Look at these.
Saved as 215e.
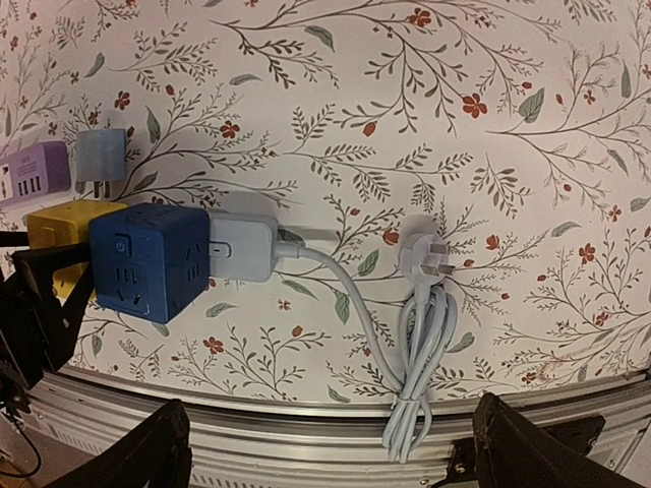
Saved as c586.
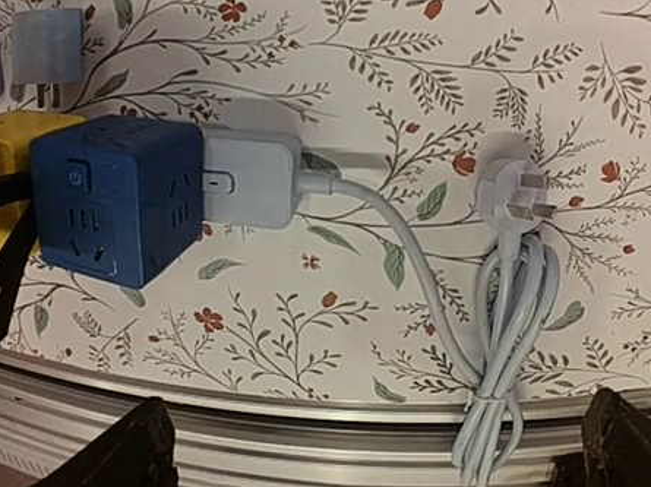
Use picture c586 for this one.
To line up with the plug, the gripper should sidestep left.
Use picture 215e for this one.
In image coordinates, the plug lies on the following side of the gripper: left.
